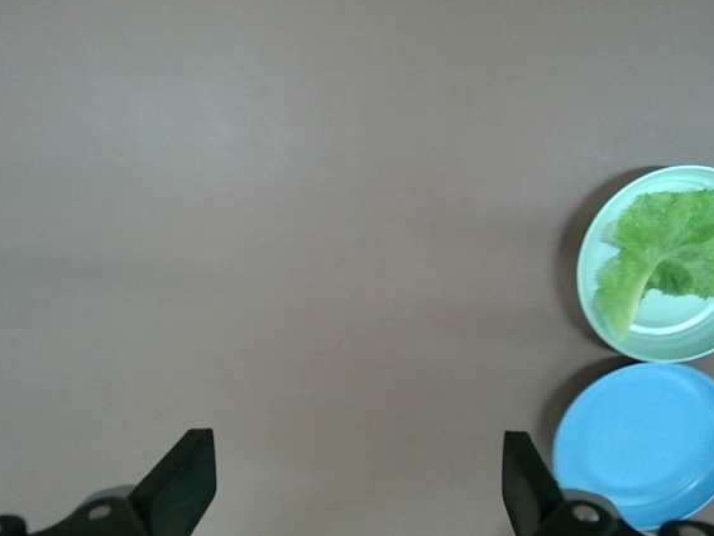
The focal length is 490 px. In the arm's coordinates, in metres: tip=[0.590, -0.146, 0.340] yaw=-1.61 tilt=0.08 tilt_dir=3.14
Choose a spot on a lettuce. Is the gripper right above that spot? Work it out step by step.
Lettuce: pixel (672, 253)
Spot straight below the gripper: (378, 277)
Gap right in the image ≈ 0.291 m
Gap up in the image ≈ 0.023 m
Image right, in the arm's axes = (cos(yaw), sin(yaw)) = (cos(-1.61), sin(-1.61)) = (-0.039, -0.999)
Image up, in the arm's axes = (-sin(yaw), cos(yaw)) = (0.999, -0.039)
Move = gap right * image right + gap up * image up = 0.291 * (-0.039, -0.999) + 0.023 * (0.999, -0.039) = (0.012, -0.292) m
Target = tip + move = (0.590, -0.146) + (0.012, -0.292) = (0.602, -0.438) m
Length of the move = sqrt(0.012^2 + (-0.292)^2) = 0.292 m
Lined up (within 0.02 m)? 0.292 >= 0.02, so no
